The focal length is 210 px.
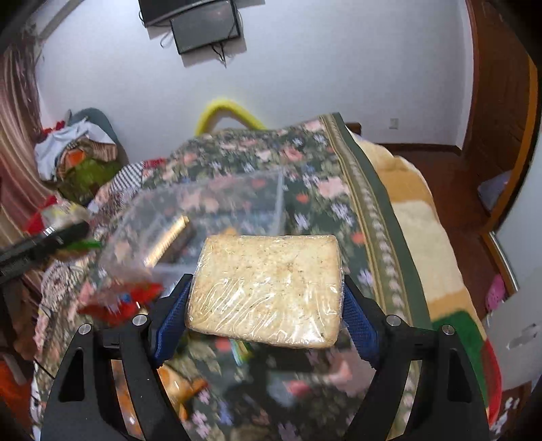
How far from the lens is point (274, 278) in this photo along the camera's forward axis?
0.095 metres

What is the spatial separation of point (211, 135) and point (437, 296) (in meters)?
0.752

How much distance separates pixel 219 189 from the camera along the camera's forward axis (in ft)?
1.022

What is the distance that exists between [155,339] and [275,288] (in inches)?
2.22

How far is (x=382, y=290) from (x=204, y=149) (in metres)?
0.532

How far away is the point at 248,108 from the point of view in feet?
4.081

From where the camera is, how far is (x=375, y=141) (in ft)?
4.602

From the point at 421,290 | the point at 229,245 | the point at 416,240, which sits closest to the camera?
the point at 229,245

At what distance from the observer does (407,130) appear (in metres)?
1.290

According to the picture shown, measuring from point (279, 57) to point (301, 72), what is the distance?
17.0 centimetres

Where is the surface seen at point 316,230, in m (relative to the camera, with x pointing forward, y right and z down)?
(0.283, 0.071, 0.007)

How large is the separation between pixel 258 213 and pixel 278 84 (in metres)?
1.184

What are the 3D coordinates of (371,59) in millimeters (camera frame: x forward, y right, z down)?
(931, 710, -1103)

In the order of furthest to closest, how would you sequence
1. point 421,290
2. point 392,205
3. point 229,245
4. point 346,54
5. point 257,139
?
point 346,54, point 257,139, point 392,205, point 421,290, point 229,245

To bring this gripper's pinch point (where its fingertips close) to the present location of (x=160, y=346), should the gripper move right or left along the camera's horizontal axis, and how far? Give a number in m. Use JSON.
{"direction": "left", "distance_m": 0.039}

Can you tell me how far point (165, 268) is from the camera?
20.2cm

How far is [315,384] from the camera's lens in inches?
5.77

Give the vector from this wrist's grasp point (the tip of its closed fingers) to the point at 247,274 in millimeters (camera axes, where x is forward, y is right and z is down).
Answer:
(-31, -9, -13)

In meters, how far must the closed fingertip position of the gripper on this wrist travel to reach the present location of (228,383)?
0.127

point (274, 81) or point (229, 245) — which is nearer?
point (229, 245)

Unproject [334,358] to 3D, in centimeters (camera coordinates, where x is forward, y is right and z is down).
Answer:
(16.1, 6.6, 12.6)

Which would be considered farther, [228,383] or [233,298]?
[228,383]

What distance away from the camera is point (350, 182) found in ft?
1.094

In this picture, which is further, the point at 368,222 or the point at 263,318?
the point at 368,222

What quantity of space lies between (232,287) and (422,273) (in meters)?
0.233

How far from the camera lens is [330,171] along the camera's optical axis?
1.216 ft

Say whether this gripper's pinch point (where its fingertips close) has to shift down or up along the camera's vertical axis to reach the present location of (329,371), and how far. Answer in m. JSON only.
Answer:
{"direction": "down", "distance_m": 0.099}
